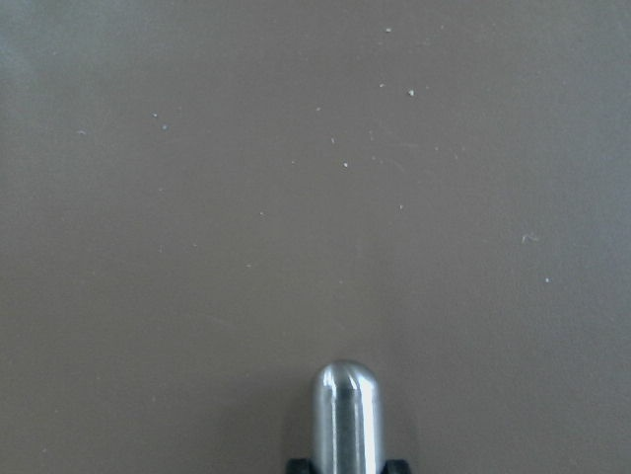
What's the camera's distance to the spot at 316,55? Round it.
approximately 20cm

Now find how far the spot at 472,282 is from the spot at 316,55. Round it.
approximately 11cm

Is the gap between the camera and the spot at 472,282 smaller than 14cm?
no

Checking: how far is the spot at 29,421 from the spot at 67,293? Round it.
approximately 5cm

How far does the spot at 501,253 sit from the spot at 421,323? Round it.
approximately 4cm

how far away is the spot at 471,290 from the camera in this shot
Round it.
approximately 17cm

